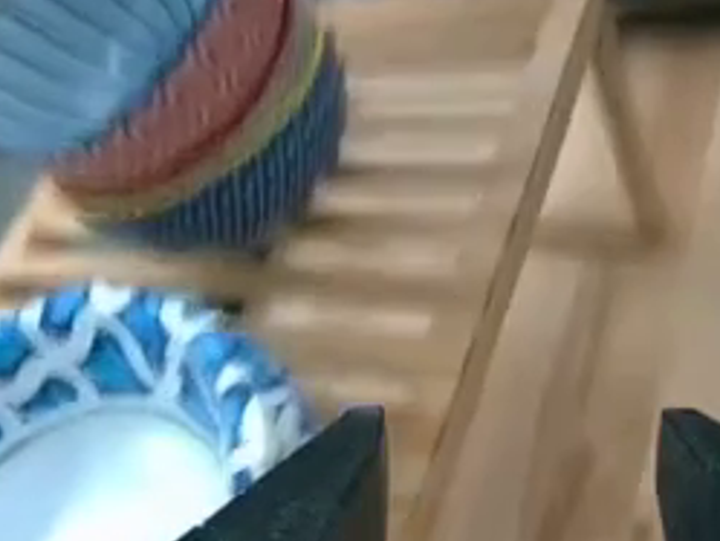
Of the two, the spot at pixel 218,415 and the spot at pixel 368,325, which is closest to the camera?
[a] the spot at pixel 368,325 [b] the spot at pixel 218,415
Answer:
[b]
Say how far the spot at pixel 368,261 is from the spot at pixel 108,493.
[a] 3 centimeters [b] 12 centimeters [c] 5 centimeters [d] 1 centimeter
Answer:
[b]
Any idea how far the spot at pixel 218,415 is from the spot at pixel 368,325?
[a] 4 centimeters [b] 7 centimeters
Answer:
[b]
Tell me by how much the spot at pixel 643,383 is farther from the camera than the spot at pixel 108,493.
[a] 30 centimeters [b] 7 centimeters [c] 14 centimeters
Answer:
[c]
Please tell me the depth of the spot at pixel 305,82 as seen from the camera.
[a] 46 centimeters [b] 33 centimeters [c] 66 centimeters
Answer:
[b]
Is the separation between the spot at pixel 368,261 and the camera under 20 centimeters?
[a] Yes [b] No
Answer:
[b]
